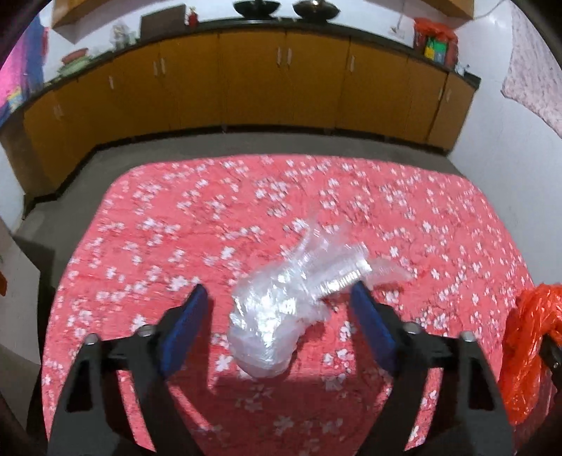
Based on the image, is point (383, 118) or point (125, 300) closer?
point (125, 300)

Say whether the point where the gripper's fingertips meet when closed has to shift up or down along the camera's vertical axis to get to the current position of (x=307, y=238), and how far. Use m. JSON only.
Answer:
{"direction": "up", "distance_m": 0.026}

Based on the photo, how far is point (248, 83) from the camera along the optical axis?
3.504 ft

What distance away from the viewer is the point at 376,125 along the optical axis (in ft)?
4.262

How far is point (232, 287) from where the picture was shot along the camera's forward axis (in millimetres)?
133

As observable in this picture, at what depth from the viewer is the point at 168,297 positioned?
12.3cm

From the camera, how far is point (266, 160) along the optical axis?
23.2 cm

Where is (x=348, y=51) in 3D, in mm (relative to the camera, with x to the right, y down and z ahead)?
(397, -1033, 909)

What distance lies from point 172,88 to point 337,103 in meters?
1.047

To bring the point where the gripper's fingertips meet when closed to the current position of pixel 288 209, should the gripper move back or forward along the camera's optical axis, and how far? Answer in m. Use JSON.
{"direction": "forward", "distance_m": 0.052}

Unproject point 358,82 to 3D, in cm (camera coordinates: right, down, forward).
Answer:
(48.1, -90.5, 106.4)

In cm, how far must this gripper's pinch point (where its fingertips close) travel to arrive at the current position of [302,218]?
6.5

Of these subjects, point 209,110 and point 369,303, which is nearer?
point 369,303

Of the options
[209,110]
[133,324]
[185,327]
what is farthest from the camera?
[209,110]

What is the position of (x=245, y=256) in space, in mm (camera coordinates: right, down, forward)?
(-25, 20, 149)

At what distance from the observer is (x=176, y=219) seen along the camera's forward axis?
0.550ft

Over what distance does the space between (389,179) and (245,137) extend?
1257 millimetres

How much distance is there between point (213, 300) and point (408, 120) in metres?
1.690

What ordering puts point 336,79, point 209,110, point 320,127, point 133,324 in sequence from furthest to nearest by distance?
1. point 320,127
2. point 209,110
3. point 336,79
4. point 133,324

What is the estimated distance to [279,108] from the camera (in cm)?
121.4

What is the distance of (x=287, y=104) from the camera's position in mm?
1195

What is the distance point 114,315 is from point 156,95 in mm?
1459

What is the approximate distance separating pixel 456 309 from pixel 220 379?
17.6 cm

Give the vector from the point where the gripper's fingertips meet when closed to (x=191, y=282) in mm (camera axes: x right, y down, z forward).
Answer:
(-59, 2, 1)

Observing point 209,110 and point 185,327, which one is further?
point 209,110

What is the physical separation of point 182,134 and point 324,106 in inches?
39.25

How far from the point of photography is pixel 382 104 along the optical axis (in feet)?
3.828
